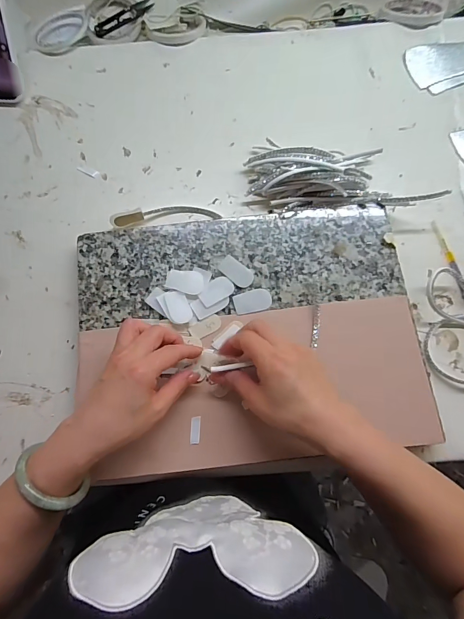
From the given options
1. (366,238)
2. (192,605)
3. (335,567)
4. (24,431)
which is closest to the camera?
(192,605)

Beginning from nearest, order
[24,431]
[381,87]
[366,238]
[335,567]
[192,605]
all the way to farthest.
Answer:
[192,605]
[335,567]
[24,431]
[366,238]
[381,87]

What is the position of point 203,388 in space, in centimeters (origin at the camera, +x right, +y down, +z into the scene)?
(-3.3, 8.6, 37.9)

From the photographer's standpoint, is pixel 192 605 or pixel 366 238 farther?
pixel 366 238

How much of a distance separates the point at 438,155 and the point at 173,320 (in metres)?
0.419

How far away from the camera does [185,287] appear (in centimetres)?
39.9

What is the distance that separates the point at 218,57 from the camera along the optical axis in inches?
20.20

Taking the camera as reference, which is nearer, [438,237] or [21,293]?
[21,293]

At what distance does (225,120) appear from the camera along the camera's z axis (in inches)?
19.12

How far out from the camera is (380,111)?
0.506 meters

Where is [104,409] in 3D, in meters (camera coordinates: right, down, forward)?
(-0.110, 0.085, 0.290)

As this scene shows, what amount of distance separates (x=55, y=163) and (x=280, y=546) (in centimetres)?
50.0

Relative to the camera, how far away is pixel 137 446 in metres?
0.352

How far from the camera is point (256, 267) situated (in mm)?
417

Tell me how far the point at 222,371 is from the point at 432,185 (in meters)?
0.373

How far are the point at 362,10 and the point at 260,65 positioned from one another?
0.736ft

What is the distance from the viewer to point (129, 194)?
45.3cm

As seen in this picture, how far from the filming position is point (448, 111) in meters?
0.511

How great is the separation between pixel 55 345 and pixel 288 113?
43.8 cm

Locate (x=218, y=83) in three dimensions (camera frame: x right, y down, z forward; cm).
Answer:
(-2.1, -32.7, 49.8)

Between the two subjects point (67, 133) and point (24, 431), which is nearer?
point (24, 431)

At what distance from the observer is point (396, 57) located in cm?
52.5

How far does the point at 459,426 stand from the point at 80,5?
0.793 meters
